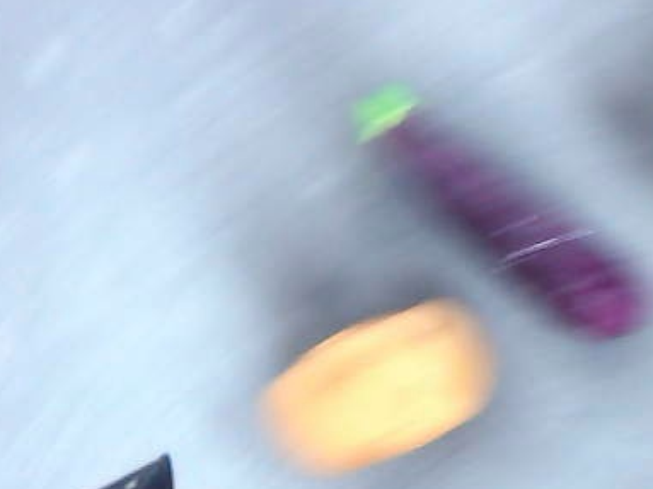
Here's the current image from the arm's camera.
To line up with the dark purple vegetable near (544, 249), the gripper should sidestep right.
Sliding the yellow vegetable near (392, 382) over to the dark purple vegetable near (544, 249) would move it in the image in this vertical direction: up.
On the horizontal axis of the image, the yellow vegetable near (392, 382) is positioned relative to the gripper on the left.
